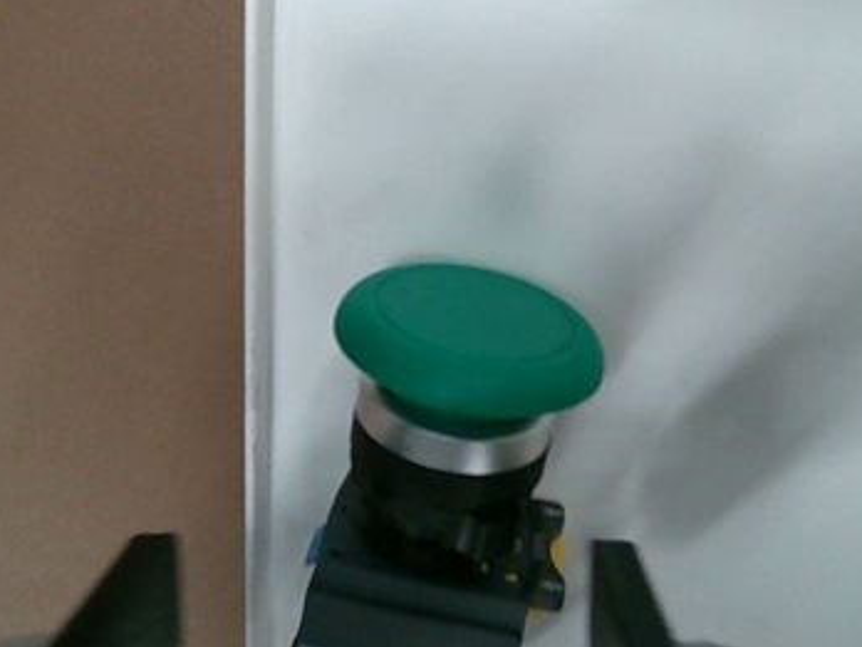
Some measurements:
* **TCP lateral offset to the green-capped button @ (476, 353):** Right 14 millimeters.
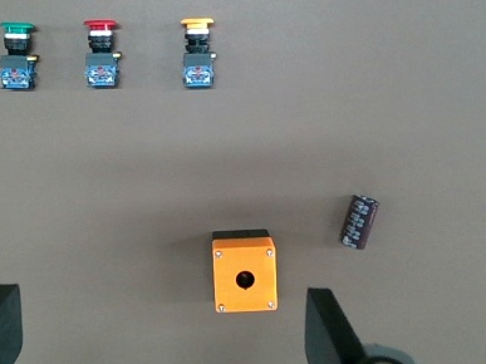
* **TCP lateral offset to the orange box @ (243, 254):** Right 63 millimeters.
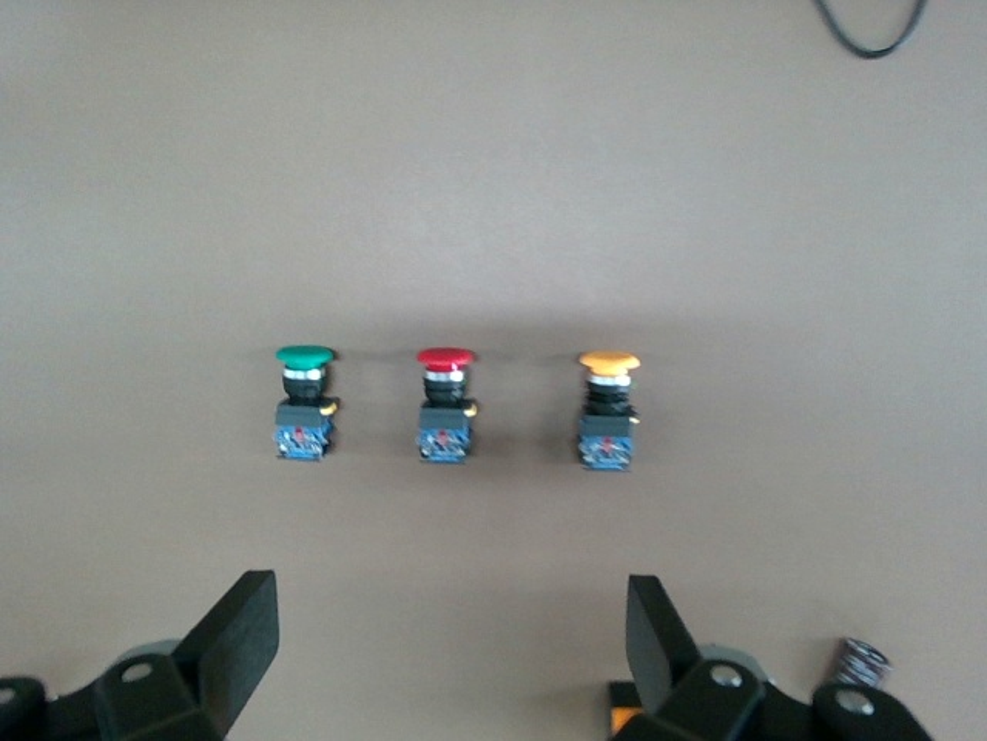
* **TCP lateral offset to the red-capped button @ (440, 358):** Left 26 millimeters.
